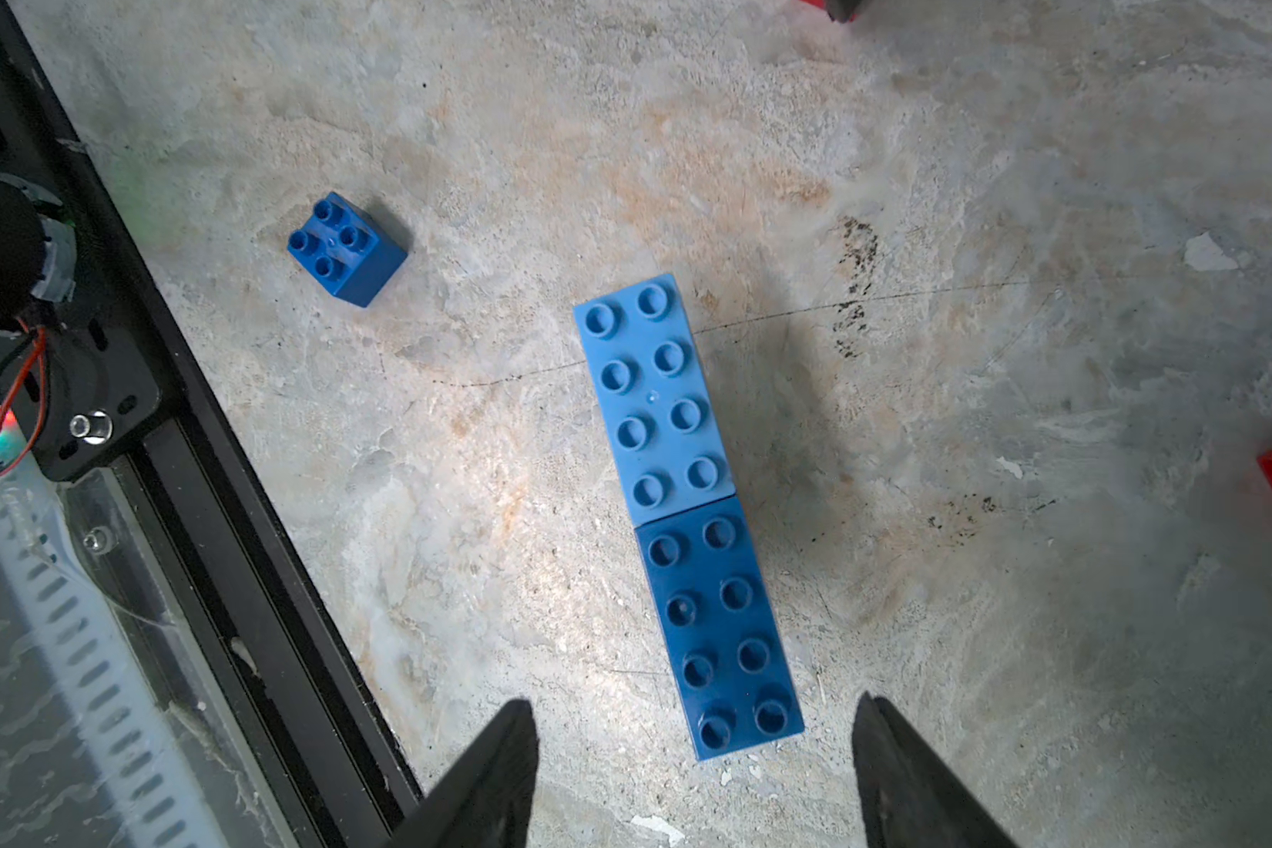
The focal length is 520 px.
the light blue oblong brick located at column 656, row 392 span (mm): 62
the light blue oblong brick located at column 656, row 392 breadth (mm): 31
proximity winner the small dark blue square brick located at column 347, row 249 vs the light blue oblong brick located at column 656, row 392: light blue oblong brick
